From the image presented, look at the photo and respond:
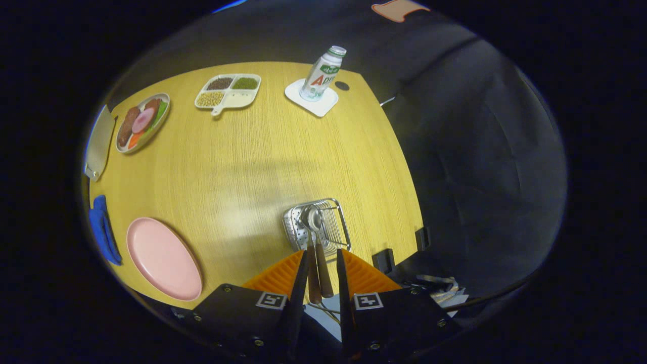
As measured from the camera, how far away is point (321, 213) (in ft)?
1.042

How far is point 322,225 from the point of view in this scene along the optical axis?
317 millimetres

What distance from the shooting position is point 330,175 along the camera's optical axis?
0.370 metres

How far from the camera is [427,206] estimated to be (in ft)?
2.520

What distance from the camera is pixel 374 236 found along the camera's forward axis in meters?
0.379

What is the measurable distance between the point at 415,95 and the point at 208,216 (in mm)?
888

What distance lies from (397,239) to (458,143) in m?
0.525

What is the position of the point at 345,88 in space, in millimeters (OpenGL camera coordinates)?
(60, 402, -480)

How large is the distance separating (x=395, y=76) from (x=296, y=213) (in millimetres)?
785

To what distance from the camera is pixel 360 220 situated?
37.4 centimetres

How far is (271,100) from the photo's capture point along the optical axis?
35.6cm

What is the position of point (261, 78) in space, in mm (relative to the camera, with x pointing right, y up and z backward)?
(-194, 367, -346)

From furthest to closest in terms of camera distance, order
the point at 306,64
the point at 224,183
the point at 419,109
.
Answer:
the point at 419,109 > the point at 306,64 > the point at 224,183

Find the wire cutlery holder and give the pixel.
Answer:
[317, 227]

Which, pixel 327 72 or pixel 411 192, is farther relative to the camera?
pixel 411 192

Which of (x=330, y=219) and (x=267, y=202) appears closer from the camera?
(x=267, y=202)

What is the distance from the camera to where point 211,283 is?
205 millimetres

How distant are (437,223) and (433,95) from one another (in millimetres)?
728
